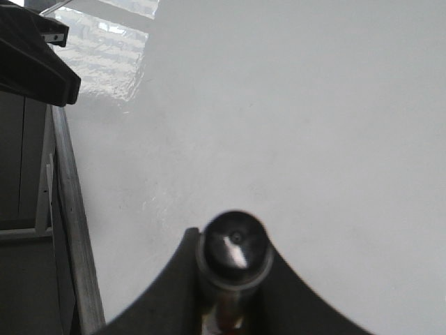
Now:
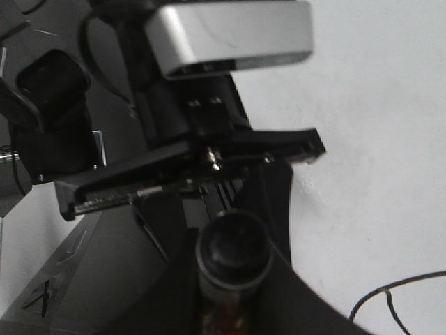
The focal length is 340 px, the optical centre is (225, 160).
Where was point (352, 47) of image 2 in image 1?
[203, 127]
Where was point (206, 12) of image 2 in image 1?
moved
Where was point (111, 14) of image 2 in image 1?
out of view
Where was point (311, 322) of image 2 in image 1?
on the gripper
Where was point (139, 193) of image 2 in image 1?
moved
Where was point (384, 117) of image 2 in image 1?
[218, 193]
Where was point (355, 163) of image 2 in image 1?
hidden
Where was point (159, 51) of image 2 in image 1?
moved
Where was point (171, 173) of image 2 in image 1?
moved
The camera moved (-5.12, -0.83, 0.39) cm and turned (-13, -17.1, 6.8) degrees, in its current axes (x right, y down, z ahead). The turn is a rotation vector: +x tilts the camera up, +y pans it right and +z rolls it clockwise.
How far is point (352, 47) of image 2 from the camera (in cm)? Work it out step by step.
In image 1: (203, 127)
Lens distortion: small
Without the rotation = (203, 127) rotated by (13, 17.1, -6.8) degrees = (299, 40)
Shift in x = 299 - 352 = -53 px
Pixels from centre = 299 - 225 = 74 px
Depth = (focal length * move right - pixels from centre * move ahead) / shift = (340 * (-5.12) - 74 * 0.39) / (-53) = (-1740.8 - 28.86) / (-53) = -1769.66 / (-53) = 33.4 cm
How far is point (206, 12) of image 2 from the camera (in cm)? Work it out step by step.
In image 1: it moved, so can't triangulate
Estimated depth ~ 12.8 cm
